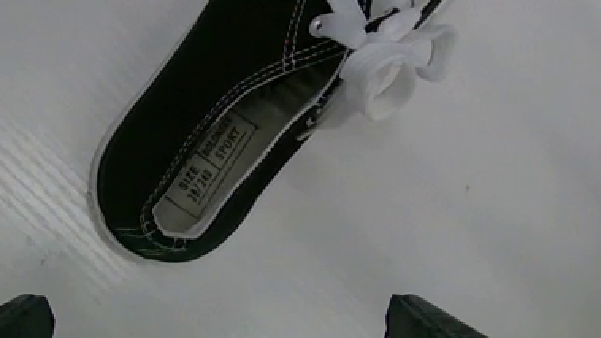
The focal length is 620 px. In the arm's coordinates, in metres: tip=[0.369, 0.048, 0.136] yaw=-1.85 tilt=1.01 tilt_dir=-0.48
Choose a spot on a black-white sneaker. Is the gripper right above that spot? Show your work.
Black-white sneaker: at (313, 35)
Going straight down, the gripper lands at: (142, 303)
Gap right in the picture ≈ 0.049 m
Gap up in the picture ≈ 0.094 m
Picture right, in the arm's axes = (cos(yaw), sin(yaw)) = (cos(-1.85), sin(-1.85)) = (-0.276, -0.961)
Picture up, in the arm's axes = (-sin(yaw), cos(yaw)) = (0.961, -0.276)
Move = gap right * picture right + gap up * picture up = 0.049 * (-0.276, -0.961) + 0.094 * (0.961, -0.276) = (0.077, -0.073) m
New position = tip + move = (0.369, 0.048) + (0.077, -0.073) = (0.446, -0.025) m
Distance to move = sqrt(0.077^2 + (-0.073)^2) = 0.106 m
Lined up (within 0.02 m)? 0.106 >= 0.02, so no
